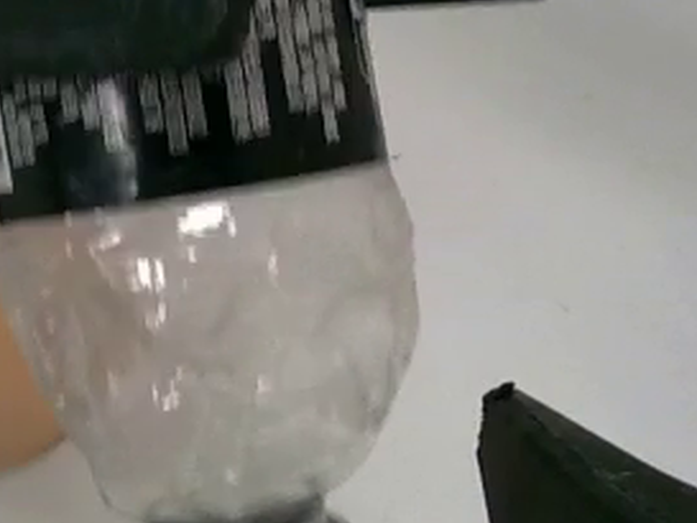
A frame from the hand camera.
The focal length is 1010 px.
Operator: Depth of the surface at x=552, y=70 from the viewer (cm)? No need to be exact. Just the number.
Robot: 65
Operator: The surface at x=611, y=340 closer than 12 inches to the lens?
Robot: no
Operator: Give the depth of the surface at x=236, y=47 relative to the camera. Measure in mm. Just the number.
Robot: 94
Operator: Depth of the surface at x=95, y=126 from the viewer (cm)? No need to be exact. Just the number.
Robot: 11
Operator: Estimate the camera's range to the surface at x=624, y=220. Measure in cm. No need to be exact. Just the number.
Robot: 57
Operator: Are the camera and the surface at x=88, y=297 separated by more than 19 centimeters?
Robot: no
